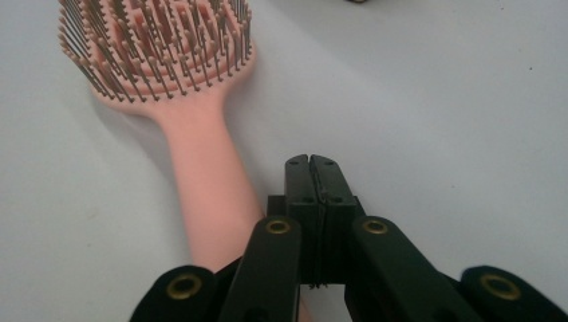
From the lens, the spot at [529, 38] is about 0.16 meters away.
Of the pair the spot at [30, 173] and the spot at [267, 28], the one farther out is the spot at [267, 28].
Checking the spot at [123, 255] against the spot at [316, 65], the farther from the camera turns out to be the spot at [316, 65].
